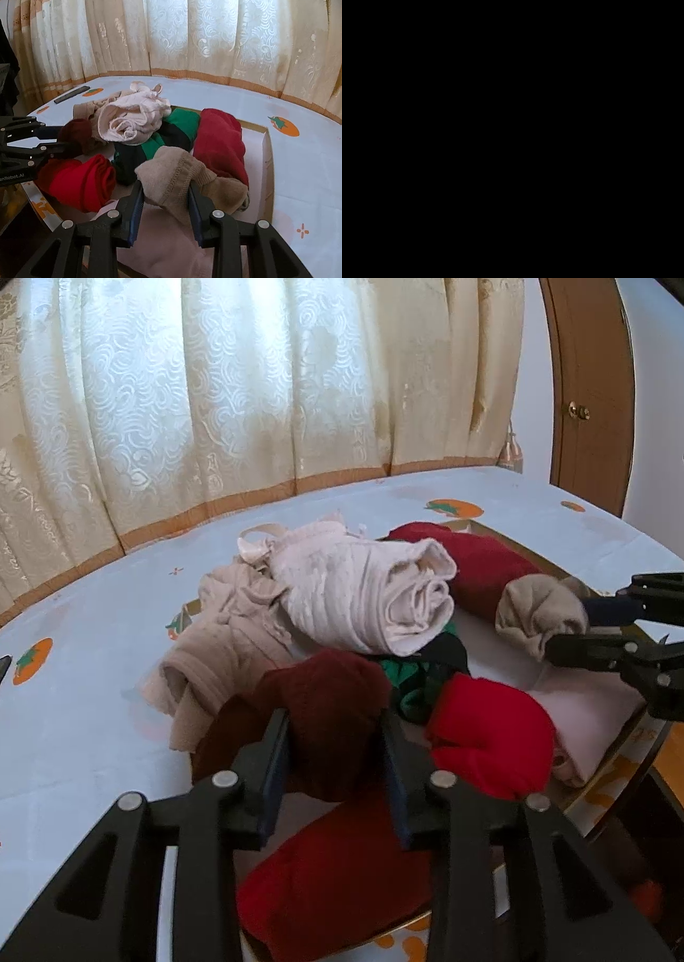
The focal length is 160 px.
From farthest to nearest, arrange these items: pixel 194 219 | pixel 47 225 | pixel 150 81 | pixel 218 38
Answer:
pixel 150 81
pixel 218 38
pixel 47 225
pixel 194 219

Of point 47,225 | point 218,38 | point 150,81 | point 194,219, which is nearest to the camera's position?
point 194,219

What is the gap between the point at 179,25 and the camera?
1.403 feet

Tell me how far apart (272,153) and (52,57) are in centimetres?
121.2

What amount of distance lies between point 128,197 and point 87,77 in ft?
2.89

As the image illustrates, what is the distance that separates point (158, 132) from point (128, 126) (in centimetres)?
5.3

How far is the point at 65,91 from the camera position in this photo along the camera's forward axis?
2.658ft

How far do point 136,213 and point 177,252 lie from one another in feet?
0.14

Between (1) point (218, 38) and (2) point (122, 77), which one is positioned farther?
(2) point (122, 77)

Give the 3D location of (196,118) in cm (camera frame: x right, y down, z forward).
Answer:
(3.7, -3.0, 22.5)

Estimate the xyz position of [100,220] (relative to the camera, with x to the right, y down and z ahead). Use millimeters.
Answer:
(-36, 42, 67)

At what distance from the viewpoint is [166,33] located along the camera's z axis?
464 millimetres

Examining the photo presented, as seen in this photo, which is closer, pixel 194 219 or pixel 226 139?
pixel 194 219

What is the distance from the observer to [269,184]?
0.484ft

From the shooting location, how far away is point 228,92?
16.93 inches

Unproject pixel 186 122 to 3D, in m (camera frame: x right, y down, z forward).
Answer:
(0.023, -0.023, 0.218)

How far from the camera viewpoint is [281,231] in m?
0.12

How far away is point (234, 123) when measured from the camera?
0.22m

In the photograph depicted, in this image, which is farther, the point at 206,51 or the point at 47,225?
the point at 206,51

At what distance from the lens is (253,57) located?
389 millimetres

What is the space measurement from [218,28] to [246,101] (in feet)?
0.83

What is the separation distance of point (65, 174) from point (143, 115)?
103 millimetres

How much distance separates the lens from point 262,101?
0.39m
